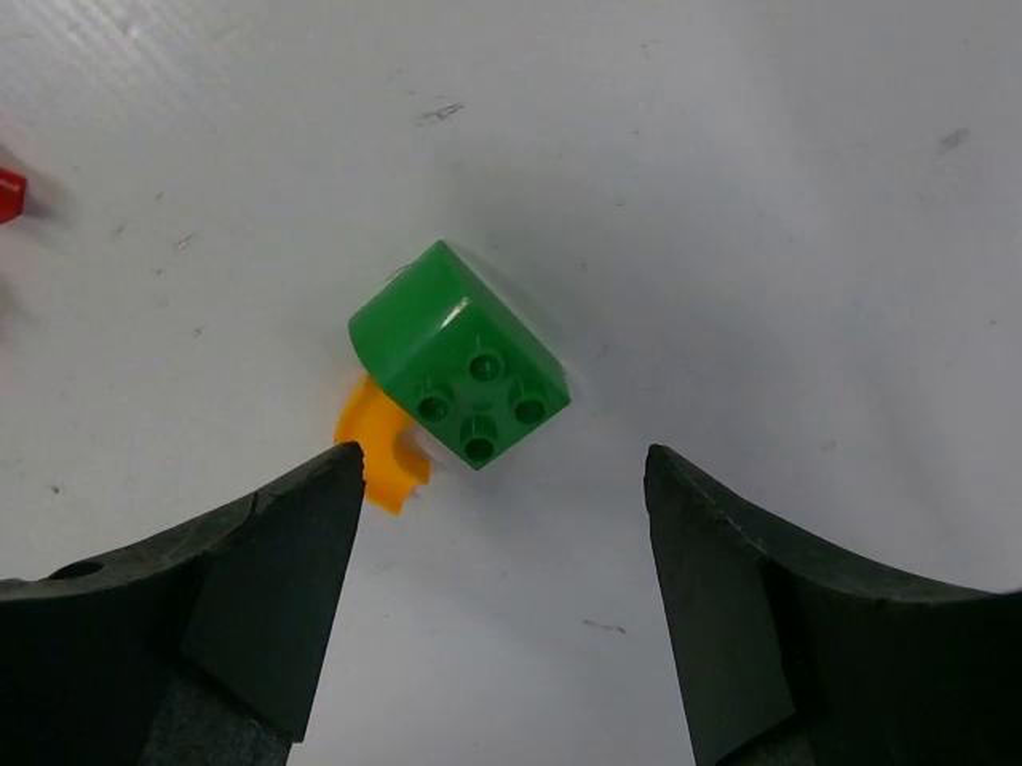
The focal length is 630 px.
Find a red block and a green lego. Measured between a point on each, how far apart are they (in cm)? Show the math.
Red block: at (11, 184), depth ≈ 13.2 cm
Green lego: at (438, 342), depth ≈ 14.1 cm
Difference across the image ≈ 9.6 cm
Depth difference = 14.1 - 13.2 = 0.9 cm
Distance = sqrt(difference across the image^2 + depth difference^2) = sqrt(9.6^2 + 0.9^2) = 9.6 cm
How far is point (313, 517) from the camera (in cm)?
11.5
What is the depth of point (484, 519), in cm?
19.5
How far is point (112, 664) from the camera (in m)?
0.060
